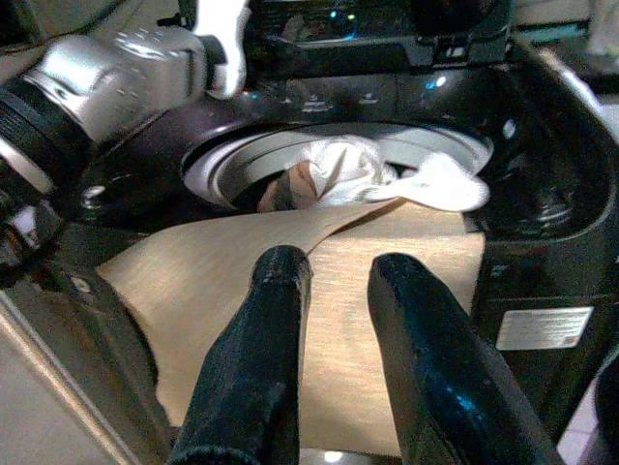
- the depth at the spot at (220, 82) (centimeters)?
= 33
- Give the 3D distance separating the spot at (281, 23) and the spot at (406, 111). In centimeters, please.
= 23
- Of the spot at (232, 322) and the spot at (473, 69), which one is farther from the camera?
= spot at (473, 69)
- Tell me the distance from the camera to the spot at (406, 111). In centimeters, please.
= 62
- Checking: how far is the spot at (122, 425) from my camera right now (centimeters)?
= 54
- How far from the camera would you say the spot at (281, 23) is (centimeters)?
= 57
- Please report the distance between the lens and the spot at (429, 294). In centimeters, please.
= 8
